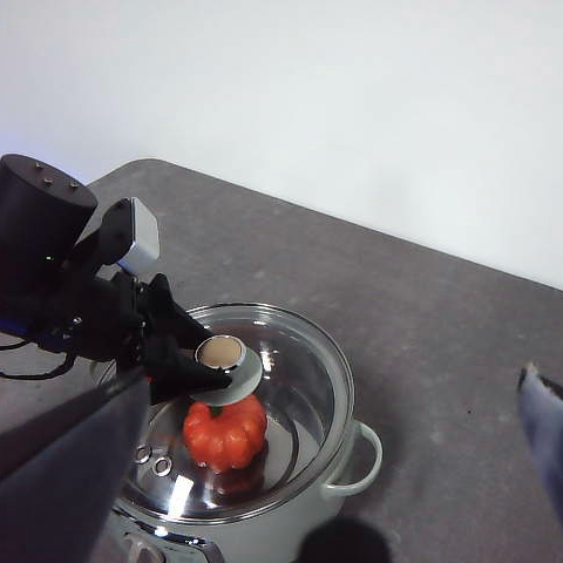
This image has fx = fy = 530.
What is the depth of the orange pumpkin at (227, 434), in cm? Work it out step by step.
Physical size ≈ 7.6 cm
Edges: (185, 441), (265, 429)
Apparent size = √((265 - 185)² + (441 - 429)²) = 81 px
Depth = focal length × physical size / apparent size = 530 × 7.6 / 81 = 49.7 cm
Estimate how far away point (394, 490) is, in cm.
57.0
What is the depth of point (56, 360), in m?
0.691
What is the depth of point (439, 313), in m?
0.780
